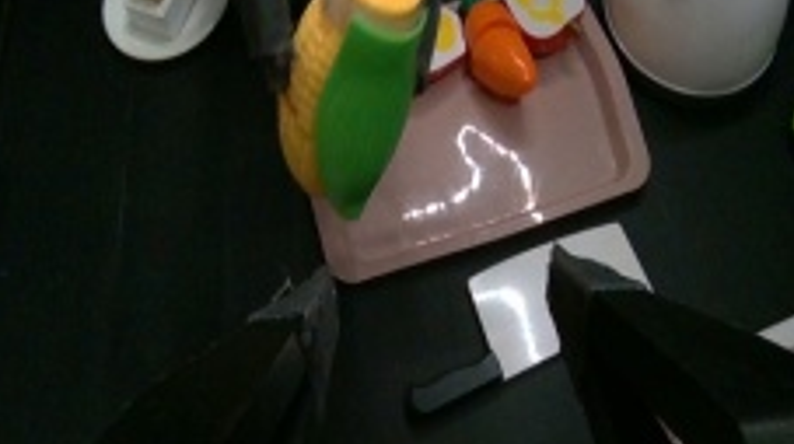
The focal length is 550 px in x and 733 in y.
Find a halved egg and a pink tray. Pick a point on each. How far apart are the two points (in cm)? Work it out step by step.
Halved egg: at (540, 8), depth ≈ 36.5 cm
Pink tray: at (547, 197), depth ≈ 33.9 cm
Gap in the image plane ≈ 9.5 cm
Depth gap = 36.5 - 33.9 = 2.6 cm
Straight-line distance = sqrt(gap in the image plane^2 + depth gap^2) = sqrt(9.5^2 + 2.6^2) = 9.8 cm
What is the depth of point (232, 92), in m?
0.385
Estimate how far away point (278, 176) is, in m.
0.357
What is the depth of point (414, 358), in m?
0.308
